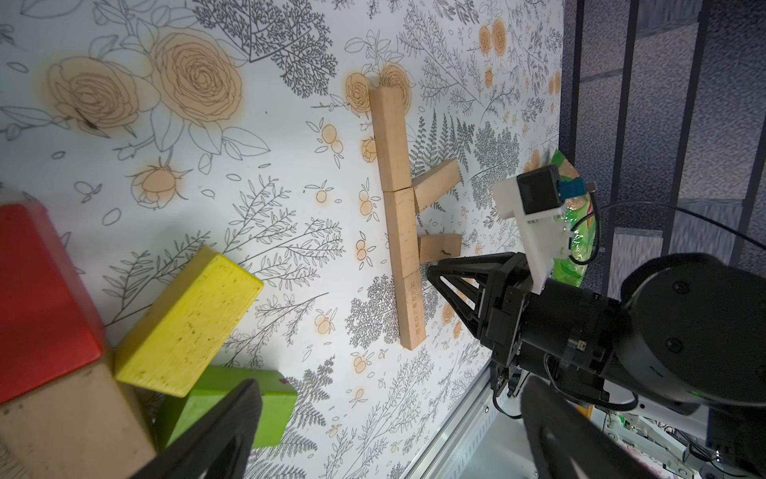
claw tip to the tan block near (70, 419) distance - 11.8 centimeters.
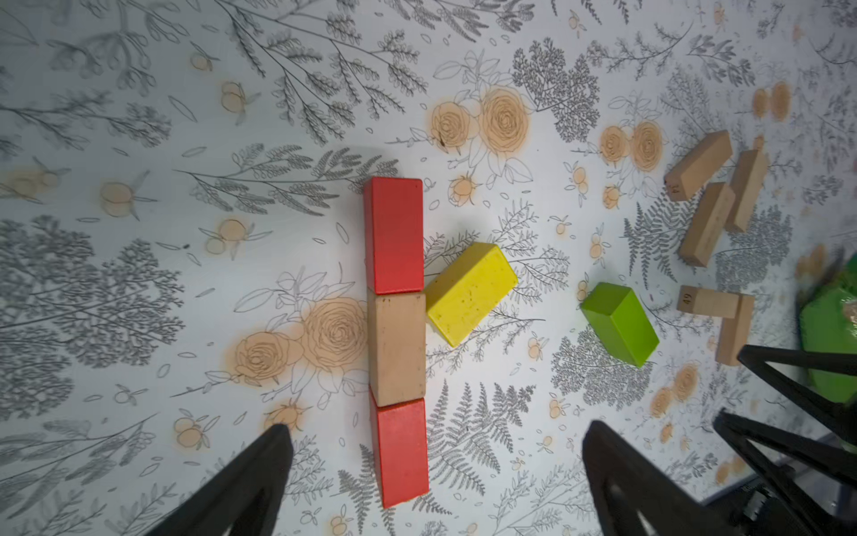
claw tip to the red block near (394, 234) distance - 9.6 centimeters.
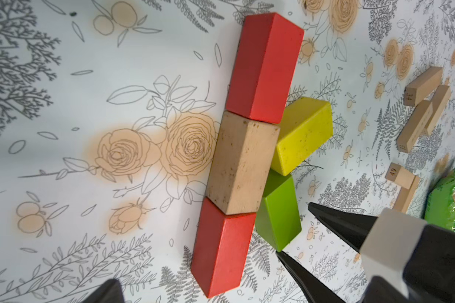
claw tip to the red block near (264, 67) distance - 10.9 centimeters.
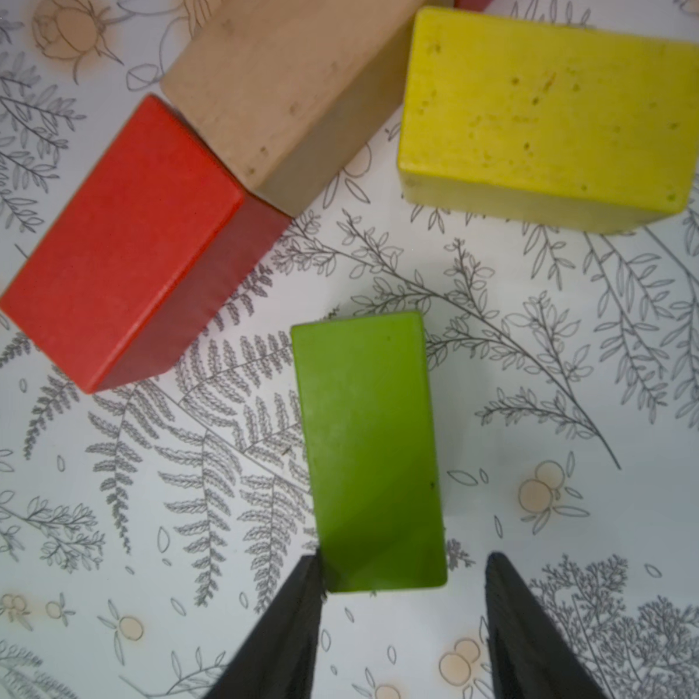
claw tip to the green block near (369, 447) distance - 3.2 centimeters.
